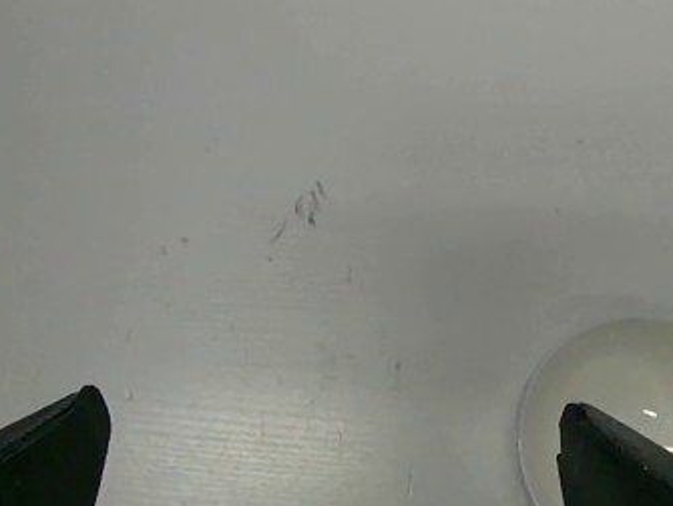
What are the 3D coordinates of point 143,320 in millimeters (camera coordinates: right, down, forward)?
(-104, 37, 429)

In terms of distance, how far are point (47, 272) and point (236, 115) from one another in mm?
139

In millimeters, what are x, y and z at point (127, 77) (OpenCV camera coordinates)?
(-123, -102, 477)

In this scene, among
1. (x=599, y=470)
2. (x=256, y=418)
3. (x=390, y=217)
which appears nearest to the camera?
(x=599, y=470)

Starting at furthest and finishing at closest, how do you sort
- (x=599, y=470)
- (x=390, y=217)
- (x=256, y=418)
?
(x=390, y=217) → (x=256, y=418) → (x=599, y=470)

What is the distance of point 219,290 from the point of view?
43.4 cm

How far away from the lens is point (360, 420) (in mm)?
410

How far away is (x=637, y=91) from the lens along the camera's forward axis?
47.0 centimetres

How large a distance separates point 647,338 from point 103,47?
1.147ft

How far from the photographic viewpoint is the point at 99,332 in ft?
1.401

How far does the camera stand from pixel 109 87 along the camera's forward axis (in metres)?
0.475

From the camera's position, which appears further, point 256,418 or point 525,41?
point 525,41

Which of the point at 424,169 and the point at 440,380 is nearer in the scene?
the point at 440,380

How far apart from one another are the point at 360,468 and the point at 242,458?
6.2cm

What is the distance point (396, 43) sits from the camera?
1.581 feet

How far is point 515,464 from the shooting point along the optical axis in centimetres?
40.2

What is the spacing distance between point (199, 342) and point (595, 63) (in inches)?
11.23

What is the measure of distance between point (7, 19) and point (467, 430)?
0.364 m

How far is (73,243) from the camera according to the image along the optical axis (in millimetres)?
444

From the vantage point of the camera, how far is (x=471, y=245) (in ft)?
1.444

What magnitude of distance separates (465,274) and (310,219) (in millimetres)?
92

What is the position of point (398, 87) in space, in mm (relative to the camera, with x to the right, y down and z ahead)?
(37, -97, 472)

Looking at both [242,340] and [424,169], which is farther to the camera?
[424,169]
